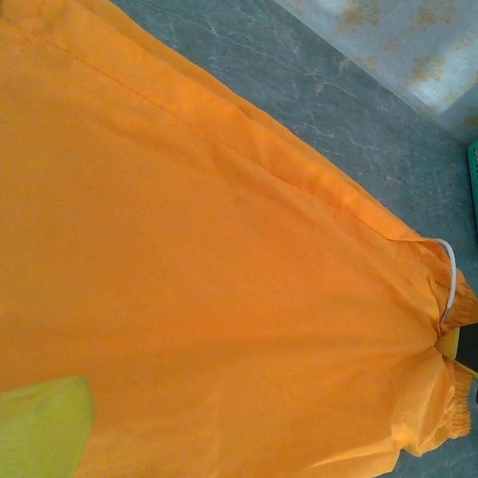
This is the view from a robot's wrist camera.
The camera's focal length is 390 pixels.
[request] To reach the orange cloth at (166, 249) from the image centre, should the gripper move away from or towards the image's right edge?
[reply] away from
[request] If the white drawstring at (454, 271) were reflected across the gripper in the camera view, which side of the gripper would it end up on, right or left?
[reply] left
